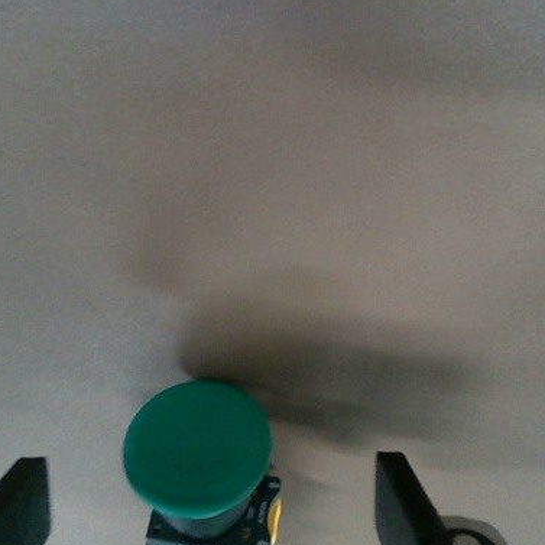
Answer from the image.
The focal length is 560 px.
> Estimate the distance from the camera to the green button. Answer in millimetres. Digits only.
143
> Looking at the picture, what's the actual width of the green button in millimetres? Digits only.
37
